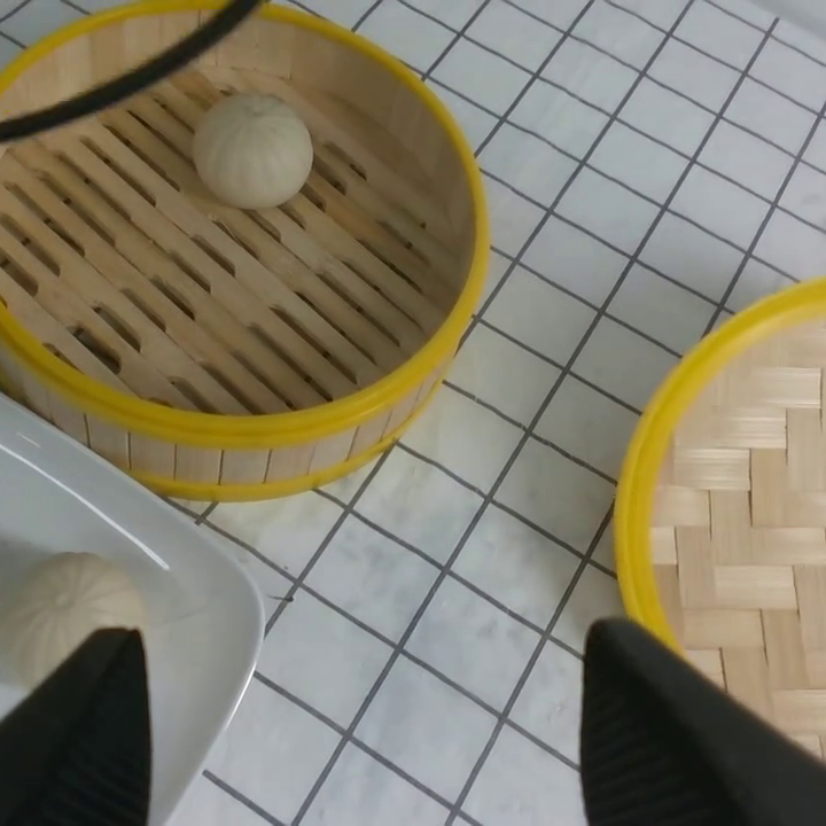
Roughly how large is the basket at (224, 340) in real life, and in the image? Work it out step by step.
Actual size ≈ 22.1 cm
Edge pixels: (5, 387), (472, 158)
Size in pixels = sqrt((472 - 5)^2 + (387 - 158)^2) = 520 px
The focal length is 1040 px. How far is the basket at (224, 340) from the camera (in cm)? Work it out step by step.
Distance from the camera = focal length * actual size / size in pixels = 1040 * 22.1 / 520 = 44.2 cm
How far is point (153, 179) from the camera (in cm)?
47.2
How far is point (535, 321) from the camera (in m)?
0.493
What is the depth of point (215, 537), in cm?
42.4
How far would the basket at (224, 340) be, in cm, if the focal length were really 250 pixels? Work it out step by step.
Distance from the camera = focal length * actual size / size in pixels = 250 * 22.1 / 520 = 10.6 cm
